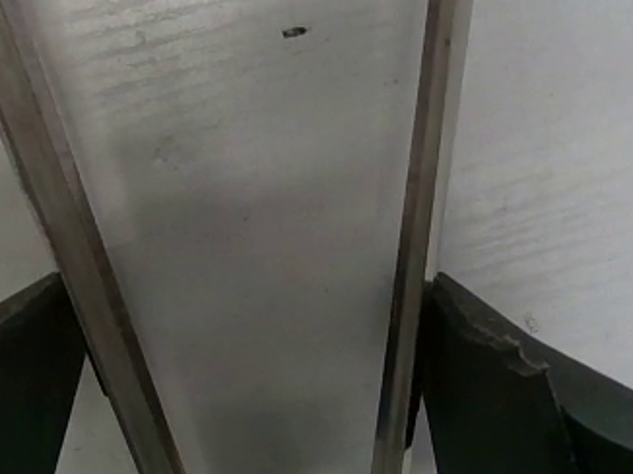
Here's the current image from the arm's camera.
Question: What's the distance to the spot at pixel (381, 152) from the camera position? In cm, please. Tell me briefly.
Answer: Roughly 14.4cm.

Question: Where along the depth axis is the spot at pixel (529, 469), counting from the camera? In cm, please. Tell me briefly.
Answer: Roughly 8.6cm.

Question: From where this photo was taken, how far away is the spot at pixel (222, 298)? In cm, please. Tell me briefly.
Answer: That's 15.0cm.

